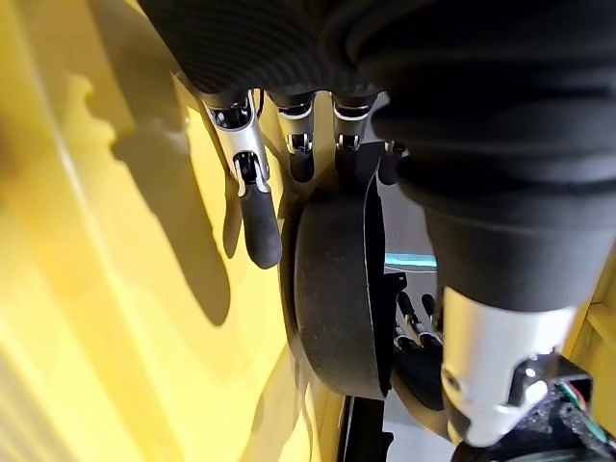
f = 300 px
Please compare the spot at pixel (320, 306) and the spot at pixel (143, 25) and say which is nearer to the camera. The spot at pixel (143, 25)
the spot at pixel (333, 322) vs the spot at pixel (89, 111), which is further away The spot at pixel (333, 322)
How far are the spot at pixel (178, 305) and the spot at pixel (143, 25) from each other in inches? Approx. 3.4 in
